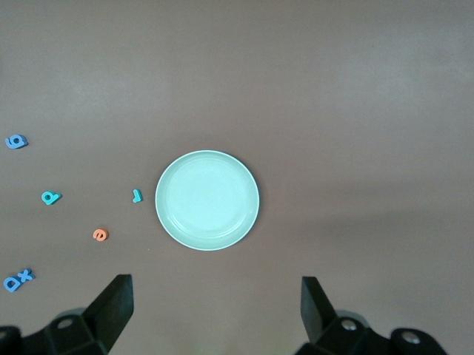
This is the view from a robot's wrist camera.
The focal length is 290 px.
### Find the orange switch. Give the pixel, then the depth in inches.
No orange switch visible.

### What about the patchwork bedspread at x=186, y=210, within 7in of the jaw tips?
Patchwork bedspread not found.

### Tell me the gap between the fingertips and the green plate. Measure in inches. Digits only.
16

